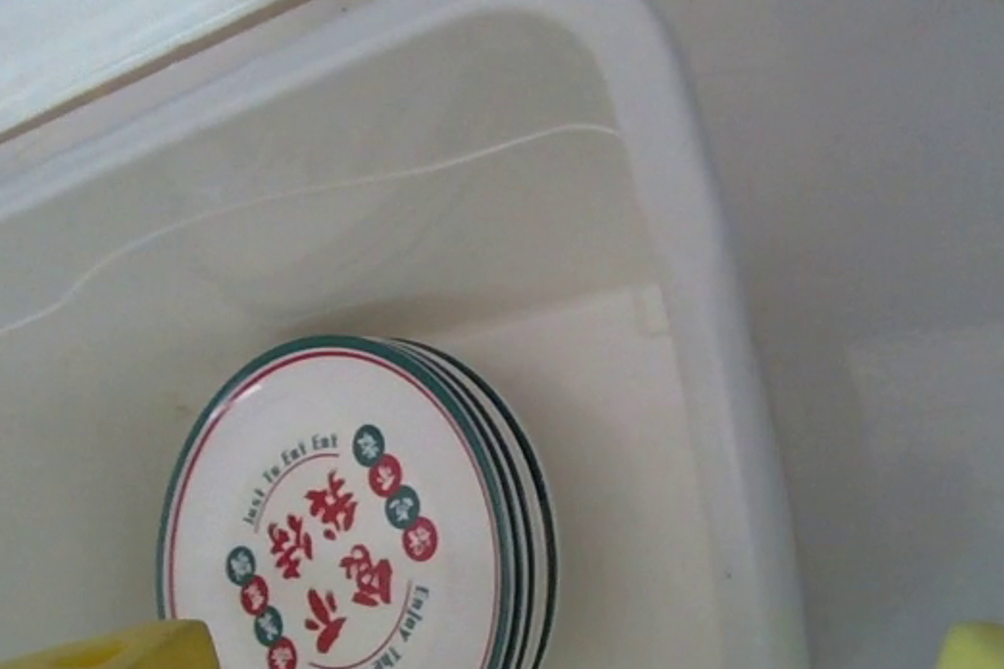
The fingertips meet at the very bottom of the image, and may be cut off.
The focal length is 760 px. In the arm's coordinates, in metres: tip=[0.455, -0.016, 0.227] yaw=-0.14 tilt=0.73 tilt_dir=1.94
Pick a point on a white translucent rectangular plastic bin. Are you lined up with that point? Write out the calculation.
White translucent rectangular plastic bin: at (225, 208)
Where the gripper would land if lowered vertically: (796, 558)
Offset right in the image ≈ -0.139 m
Offset up in the image ≈ 0.106 m
Image right, in the arm's axes = (cos(yaw), sin(yaw)) = (cos(-0.14), sin(-0.14)) = (0.990, -0.140)
Image up, in the arm's axes = (-sin(yaw), cos(yaw)) = (0.140, 0.990)
Move = offset right * image right + offset up * image up = -0.139 * (0.990, -0.140) + 0.106 * (0.140, 0.990) = (-0.123, 0.124) m
Goal = tip + move = (0.455, -0.016) + (-0.123, 0.124) = (0.332, 0.108) m
Length of the move = sqrt((-0.123)^2 + 0.124^2) = 0.175 m
Lined up (within 0.02 m)? 0.175 >= 0.02, so no
